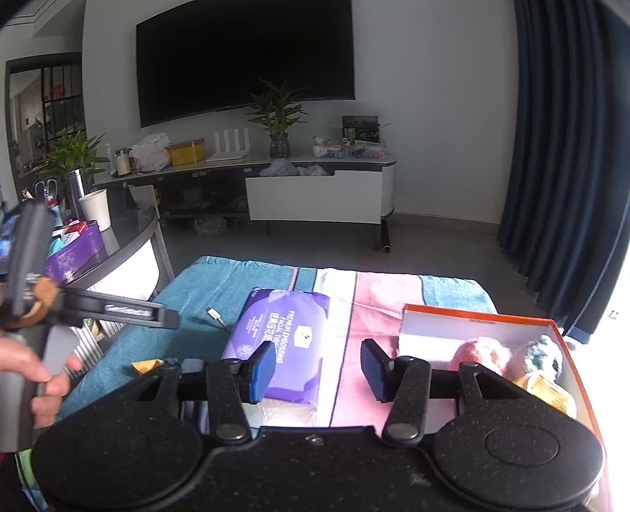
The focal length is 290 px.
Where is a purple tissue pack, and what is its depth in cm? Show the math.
Location: (287, 319)
Edge pixels: (229, 338), (321, 350)
Span in the image = √((321 - 229)² + (350 - 338)²) = 93 px
True span ≈ 9.1 cm
Distance from the camera = focal length · true span / span in the image = 290 · 9.1 / 93 = 28.4 cm
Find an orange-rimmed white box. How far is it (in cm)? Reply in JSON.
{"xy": [432, 333], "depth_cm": 36.0}
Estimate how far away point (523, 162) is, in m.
1.128
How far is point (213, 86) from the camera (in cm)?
134.2
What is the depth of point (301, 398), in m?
0.228
